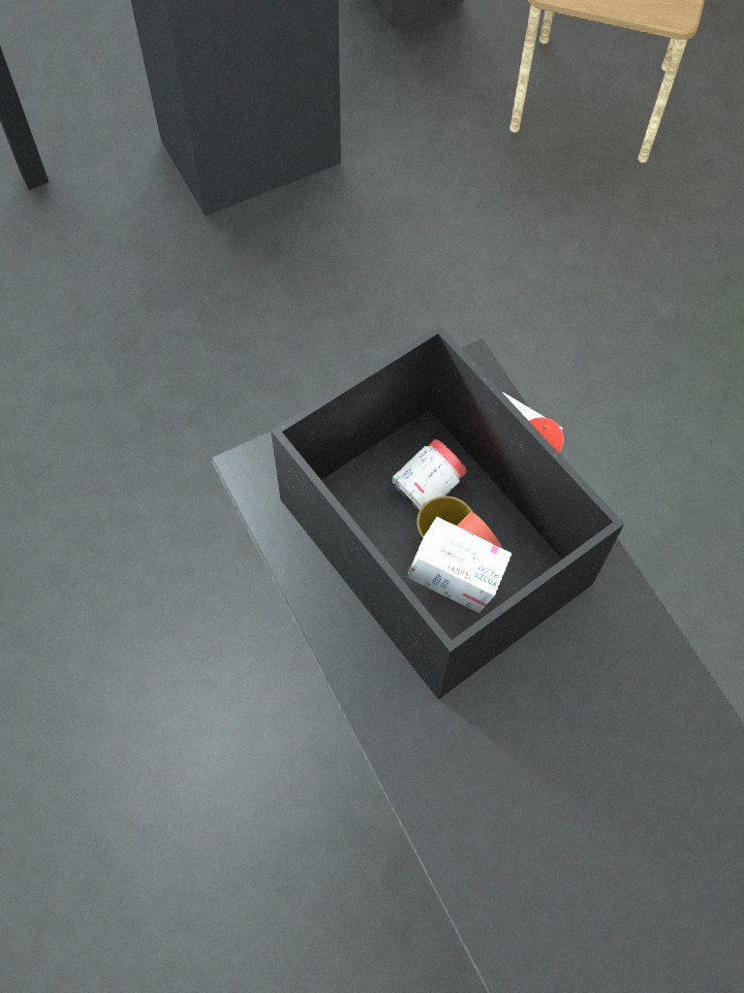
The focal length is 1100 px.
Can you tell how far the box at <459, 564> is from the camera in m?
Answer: 1.46 m
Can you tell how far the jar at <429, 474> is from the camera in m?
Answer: 1.65 m
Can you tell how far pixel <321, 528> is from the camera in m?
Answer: 1.60 m
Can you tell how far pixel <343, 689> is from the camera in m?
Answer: 1.59 m
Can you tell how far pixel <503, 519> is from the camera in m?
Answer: 1.71 m
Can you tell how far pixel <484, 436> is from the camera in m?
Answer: 1.67 m
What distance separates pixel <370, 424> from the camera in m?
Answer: 1.70 m
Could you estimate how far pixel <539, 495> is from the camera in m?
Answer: 1.62 m
